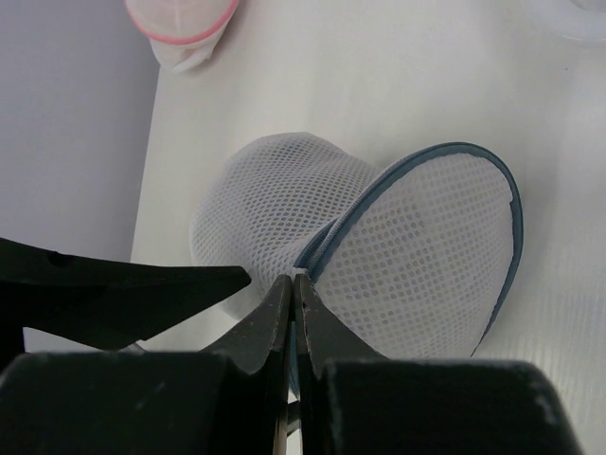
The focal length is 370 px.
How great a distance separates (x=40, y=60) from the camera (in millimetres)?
608

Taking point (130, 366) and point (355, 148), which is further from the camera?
point (355, 148)

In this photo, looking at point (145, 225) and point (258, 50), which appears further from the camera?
point (145, 225)

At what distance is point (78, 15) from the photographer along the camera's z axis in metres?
0.638

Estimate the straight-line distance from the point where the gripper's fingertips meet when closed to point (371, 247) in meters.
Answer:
0.035

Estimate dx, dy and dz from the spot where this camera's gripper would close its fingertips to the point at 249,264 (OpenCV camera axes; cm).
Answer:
(-2.2, -0.3, 3.3)

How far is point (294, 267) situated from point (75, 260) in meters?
0.085

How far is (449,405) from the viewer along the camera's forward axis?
0.031m

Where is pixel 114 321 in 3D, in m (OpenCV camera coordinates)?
(-0.080, 0.038, 0.156)

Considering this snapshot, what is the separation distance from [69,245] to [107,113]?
0.255 metres

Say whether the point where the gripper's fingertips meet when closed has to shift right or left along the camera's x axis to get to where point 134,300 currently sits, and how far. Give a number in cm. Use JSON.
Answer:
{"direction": "left", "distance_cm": 6.5}

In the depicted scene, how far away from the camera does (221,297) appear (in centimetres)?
17.8

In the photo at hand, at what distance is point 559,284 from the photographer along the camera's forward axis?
235mm

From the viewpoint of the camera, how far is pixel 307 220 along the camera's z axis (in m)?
0.194

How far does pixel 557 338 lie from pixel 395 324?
137 mm

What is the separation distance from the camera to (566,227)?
23.5 centimetres

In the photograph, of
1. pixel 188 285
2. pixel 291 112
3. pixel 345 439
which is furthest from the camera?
pixel 291 112

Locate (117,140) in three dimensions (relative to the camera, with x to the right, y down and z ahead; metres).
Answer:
(-0.357, -0.174, 0.711)

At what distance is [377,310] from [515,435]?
136mm

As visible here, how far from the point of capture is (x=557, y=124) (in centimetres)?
24.4

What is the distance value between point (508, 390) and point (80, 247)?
788mm

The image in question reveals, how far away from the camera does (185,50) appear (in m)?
0.512

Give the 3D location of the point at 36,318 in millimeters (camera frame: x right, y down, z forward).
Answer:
(-98, 32, 135)

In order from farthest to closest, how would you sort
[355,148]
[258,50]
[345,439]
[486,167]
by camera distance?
[258,50] > [355,148] > [486,167] > [345,439]

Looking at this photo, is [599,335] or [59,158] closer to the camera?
[599,335]

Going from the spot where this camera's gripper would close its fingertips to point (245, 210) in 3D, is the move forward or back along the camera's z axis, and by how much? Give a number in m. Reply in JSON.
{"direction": "forward", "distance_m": 0.053}

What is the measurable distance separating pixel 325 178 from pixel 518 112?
0.502ft
